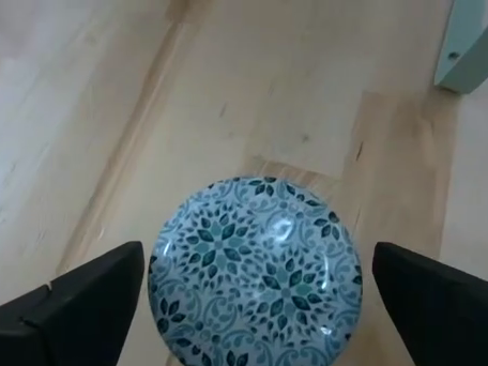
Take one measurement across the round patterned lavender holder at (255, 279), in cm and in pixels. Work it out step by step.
Physical size ≈ 6.3 cm
Edges: (149, 281), (361, 281)
Size in pixels = 361 - 149 = 212 px
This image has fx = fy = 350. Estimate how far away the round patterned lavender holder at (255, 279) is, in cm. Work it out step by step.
Depth = focal length · physical size / size in pixels = 350 · 6.3 / 212 = 10.4 cm
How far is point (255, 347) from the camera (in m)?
0.095
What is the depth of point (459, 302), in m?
0.072
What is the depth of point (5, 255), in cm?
14.4
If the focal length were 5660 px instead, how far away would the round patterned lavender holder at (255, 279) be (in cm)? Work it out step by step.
Depth = focal length · physical size / size in pixels = 5660 · 6.3 / 212 = 168.2 cm
